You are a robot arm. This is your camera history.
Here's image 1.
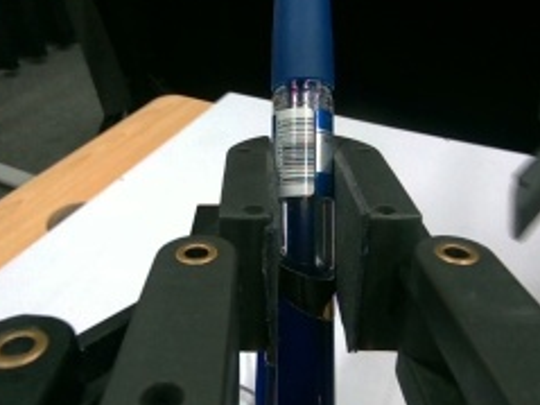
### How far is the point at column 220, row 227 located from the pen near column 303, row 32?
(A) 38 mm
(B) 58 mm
B

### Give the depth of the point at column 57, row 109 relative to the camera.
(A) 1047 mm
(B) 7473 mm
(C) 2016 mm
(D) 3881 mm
C

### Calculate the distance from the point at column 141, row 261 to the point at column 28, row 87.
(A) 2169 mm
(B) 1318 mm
A

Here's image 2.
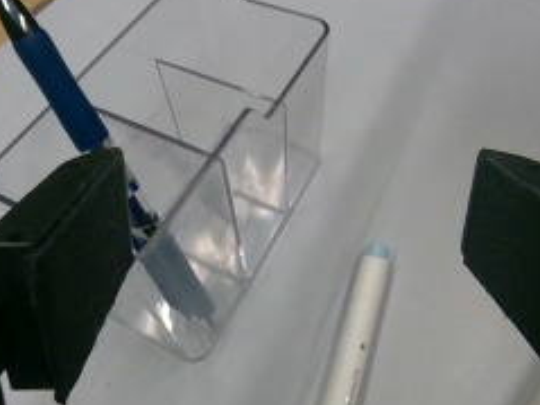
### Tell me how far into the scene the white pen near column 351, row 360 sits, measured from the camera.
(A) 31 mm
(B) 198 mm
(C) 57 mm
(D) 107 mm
B

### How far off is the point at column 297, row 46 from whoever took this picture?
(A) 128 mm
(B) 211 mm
B

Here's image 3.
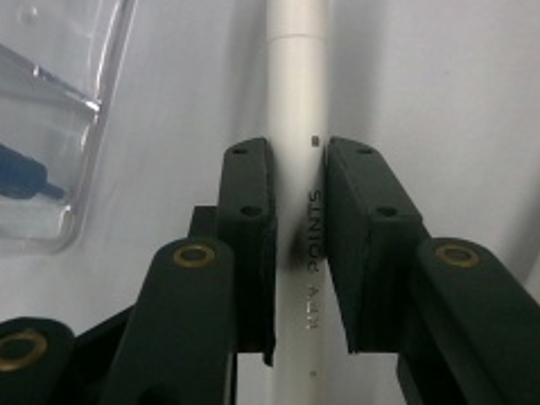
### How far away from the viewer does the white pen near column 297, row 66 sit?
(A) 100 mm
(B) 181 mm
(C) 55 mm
A

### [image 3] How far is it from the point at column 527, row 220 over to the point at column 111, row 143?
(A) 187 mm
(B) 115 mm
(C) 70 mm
B

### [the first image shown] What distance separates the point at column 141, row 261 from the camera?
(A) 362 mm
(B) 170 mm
A

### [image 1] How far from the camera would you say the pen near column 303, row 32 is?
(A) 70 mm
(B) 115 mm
B

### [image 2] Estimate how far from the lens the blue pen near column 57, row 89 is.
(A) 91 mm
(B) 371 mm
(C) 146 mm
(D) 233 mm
C

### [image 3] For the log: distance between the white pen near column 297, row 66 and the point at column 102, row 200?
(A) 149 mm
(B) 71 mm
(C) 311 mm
B

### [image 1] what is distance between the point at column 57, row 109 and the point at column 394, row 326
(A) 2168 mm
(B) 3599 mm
A

